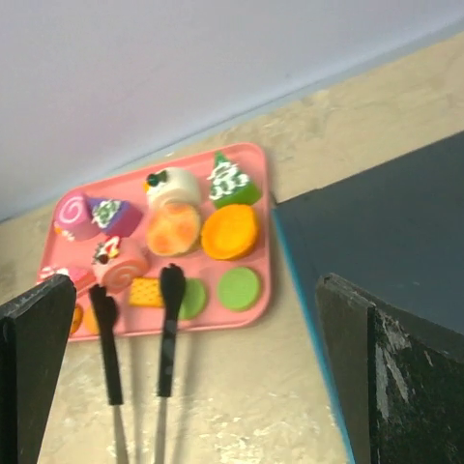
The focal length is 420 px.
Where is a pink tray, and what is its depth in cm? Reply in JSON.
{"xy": [64, 253], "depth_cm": 55.2}
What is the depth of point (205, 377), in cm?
39.2
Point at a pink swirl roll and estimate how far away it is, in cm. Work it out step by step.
Pixel: (75, 226)
Endpoints: (63, 197), (82, 240)
Size in the image = sqrt((82 - 63)^2 + (240 - 197)^2) = 47 px
Actual size: about 6.3 cm
Depth = focal length * actual size / size in the image = 420 * 6.3 / 47 = 56.3 cm
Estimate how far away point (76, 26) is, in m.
0.45
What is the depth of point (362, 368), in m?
0.10
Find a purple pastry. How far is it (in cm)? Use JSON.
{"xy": [115, 215], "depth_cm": 49.2}
